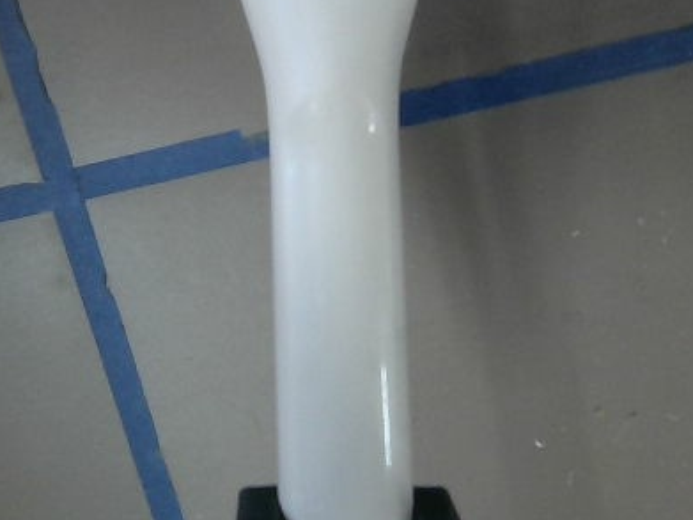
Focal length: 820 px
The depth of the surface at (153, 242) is 23.9 centimetres.
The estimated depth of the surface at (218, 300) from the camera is 24.6 centimetres.
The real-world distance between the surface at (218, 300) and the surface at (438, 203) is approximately 7.1 centimetres.
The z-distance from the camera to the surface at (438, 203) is 24.0 centimetres.
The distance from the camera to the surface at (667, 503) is 27.6 centimetres.
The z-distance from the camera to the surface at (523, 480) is 27.1 centimetres.
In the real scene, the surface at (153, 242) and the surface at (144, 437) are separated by 6.6 centimetres, point to point.
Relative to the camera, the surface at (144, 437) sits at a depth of 26.0 centimetres.
